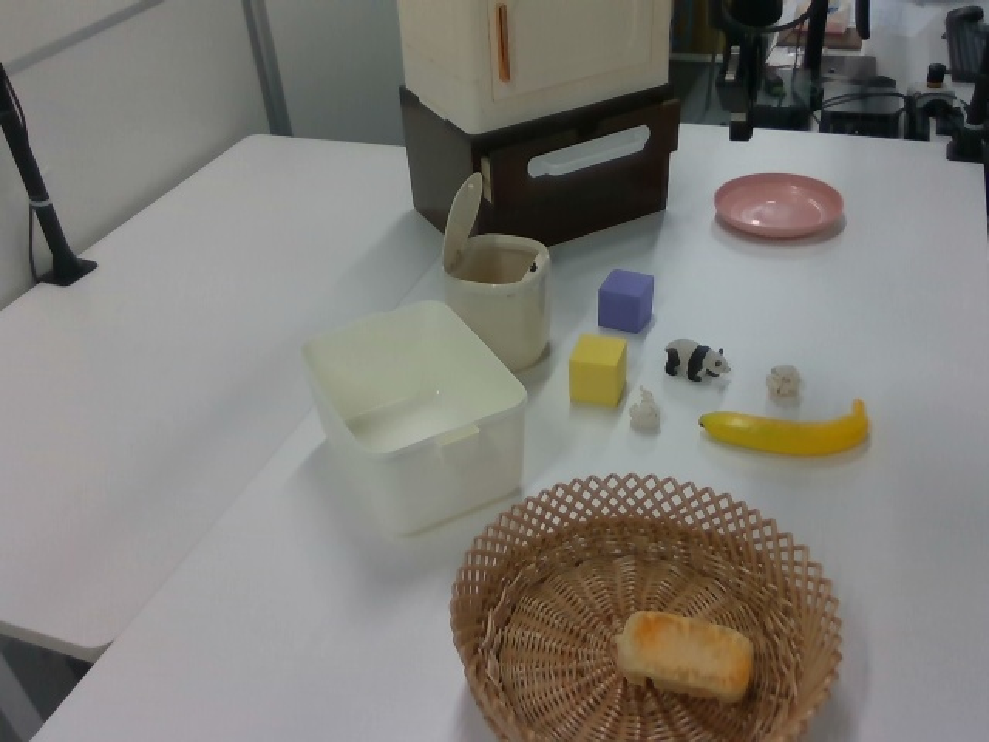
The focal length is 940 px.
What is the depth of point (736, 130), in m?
1.012
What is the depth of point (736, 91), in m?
0.945
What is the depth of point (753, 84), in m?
0.970
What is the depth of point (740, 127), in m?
1.007
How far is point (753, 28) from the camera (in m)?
0.920
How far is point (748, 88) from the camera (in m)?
0.976
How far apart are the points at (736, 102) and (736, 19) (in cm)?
8.9
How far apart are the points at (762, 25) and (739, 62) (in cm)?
4.0
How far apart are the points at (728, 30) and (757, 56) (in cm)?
4.5
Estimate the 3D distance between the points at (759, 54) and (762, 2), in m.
0.058
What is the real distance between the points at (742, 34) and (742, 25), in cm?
0.9
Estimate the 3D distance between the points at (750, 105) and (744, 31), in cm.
8.8
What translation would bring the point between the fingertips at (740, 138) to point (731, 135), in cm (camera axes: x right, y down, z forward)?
-1.1, -0.2, -0.5
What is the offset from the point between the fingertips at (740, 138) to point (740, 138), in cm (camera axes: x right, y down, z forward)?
-0.3, 0.3, -1.2
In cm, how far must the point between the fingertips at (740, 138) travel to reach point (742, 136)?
1.6
